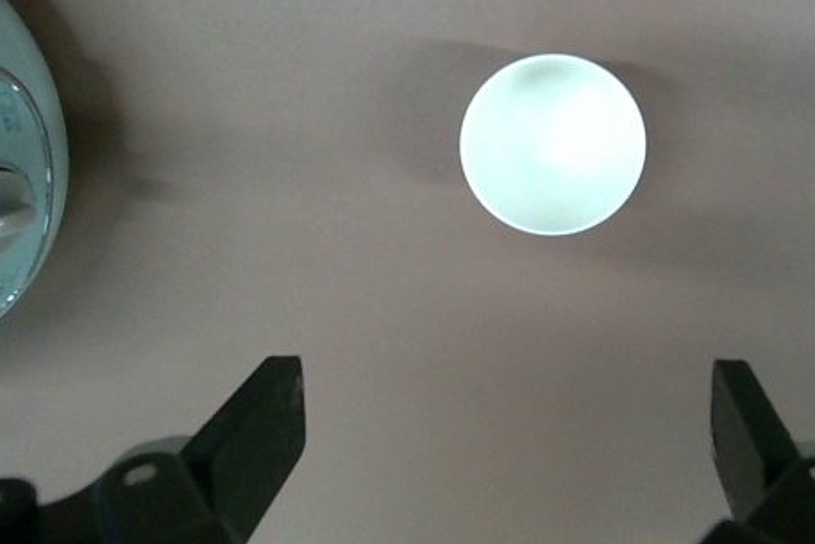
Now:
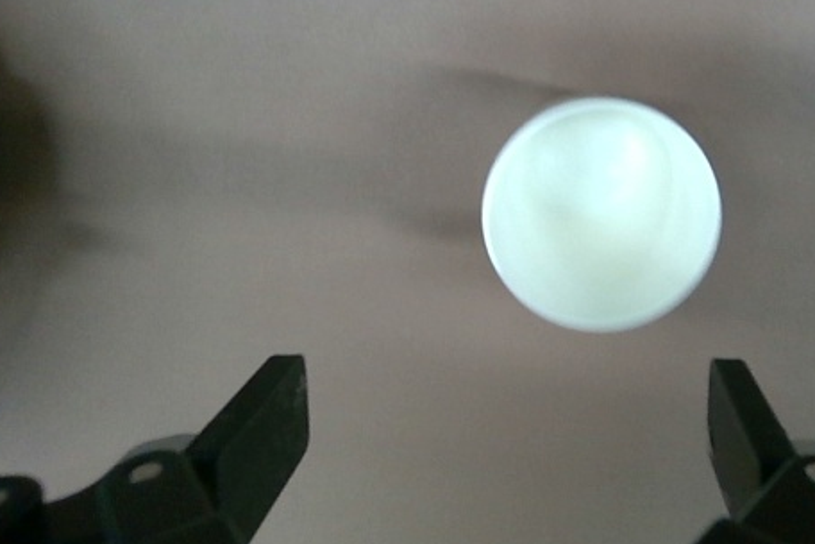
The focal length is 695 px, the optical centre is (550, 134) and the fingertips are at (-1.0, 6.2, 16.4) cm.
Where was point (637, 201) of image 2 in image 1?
[595, 149]
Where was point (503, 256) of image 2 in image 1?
[484, 193]
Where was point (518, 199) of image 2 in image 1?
[491, 144]
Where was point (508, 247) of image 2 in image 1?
[487, 185]
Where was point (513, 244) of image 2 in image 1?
[491, 182]
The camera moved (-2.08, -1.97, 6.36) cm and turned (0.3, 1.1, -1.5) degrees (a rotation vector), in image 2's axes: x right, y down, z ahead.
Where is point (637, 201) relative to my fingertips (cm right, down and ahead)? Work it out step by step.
In image 1: (595, 149)
Lens distortion: small
With the camera's turn undone = (595, 149) rotated by (-0.3, -1.1, 1.5) degrees = (581, 154)
Parallax in x = 581 - 637 = -56 px
Pixels from centre = 581 - 550 = 31 px
Depth = (focal length · move right - pixels from centre · move ahead) / parallax = (695 · (-2.08) - 31 · 6.36) / (-56) = (-1445.6 - 197.16) / (-56) = -1642.76 / (-56) = 29.3 cm
Right of the camera = (x - centre x) · depth / focal length = (637 - 550) · 29.3 / 695 = 3.7 cm
Down from the camera = (y - centre y) · depth / focal length = (201 - 134) · 29.3 / 695 = 2.8 cm
From the fingertips = (right, down, depth) - fingertips = (3.7, 2.8, 29.3) - (-1.0, 6.2, 16.4) = (4.7, -3.4, 12.9) cm
If I closed now, would that point be between the fingertips? no
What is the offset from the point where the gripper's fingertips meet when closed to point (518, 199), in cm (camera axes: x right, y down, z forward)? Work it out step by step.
In image 1: (491, 144)
Lens distortion: small
With the camera's turn undone = (491, 144) rotated by (-0.3, -1.1, 1.5) degrees = (477, 146)
Parallax in y = 146 - 199 = -53 px
Pixels from centre = 146 - 134 = 12 px
Depth = (focal length · move down - pixels from centre · move ahead) / parallax = (695 · (-1.97) - 12 · 6.36) / (-53) = (-1369.15 - 76.32) / (-53) = -1445.47 / (-53) = 27.3 cm
Right of the camera = (x - centre x) · depth / focal length = (518 - 550) · 27.3 / 695 = -1.3 cm
Down from the camera = (y - centre y) · depth / focal length = (199 - 134) · 27.3 / 695 = 2.6 cm
From the fingertips = (right, down, depth) - fingertips = (-1.3, 2.6, 27.3) - (-1.0, 6.2, 16.4) = (-0.3, -3.6, 10.9) cm
If I closed now, would that point be between the fingertips? no
